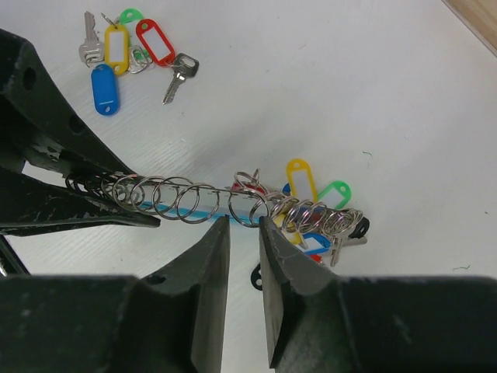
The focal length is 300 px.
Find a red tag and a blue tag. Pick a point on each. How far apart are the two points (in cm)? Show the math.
Red tag: pixel (151, 35), depth ≈ 28.4 cm
Blue tag: pixel (104, 81), depth ≈ 27.7 cm
Gap in the image plane ≈ 6.1 cm
Depth gap = 28.4 - 27.7 = 0.7 cm
Distance = √(gap in the image plane² + depth gap²) = √(6.1² + 0.7²) = 6.1 cm
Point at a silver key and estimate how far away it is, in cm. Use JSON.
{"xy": [185, 66], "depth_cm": 28.8}
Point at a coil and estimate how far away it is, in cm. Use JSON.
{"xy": [138, 193], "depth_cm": 14.6}
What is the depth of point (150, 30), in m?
0.284
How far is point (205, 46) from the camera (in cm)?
29.3
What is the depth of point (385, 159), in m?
0.287
